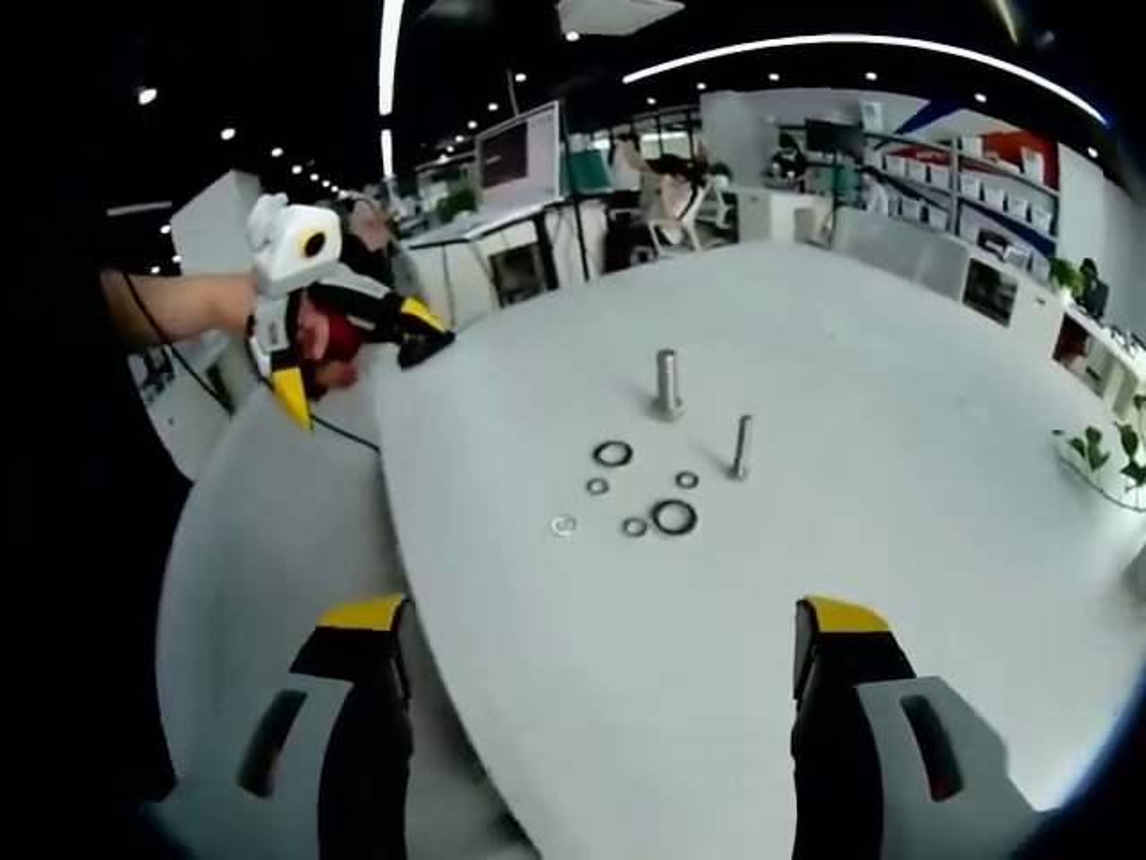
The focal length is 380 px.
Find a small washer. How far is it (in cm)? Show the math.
Location: (670, 506)
Edge pixels: (652, 517), (697, 517)
Size in pixels = 697 - 652 = 45 px
Actual size ≈ 3.4 cm
Distance from the camera = focal length × actual size / size in pixels = 380 × 3.4 / 45 = 28.7 cm
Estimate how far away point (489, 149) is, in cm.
79.9
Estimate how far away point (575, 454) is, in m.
0.345
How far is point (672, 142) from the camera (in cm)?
307.2
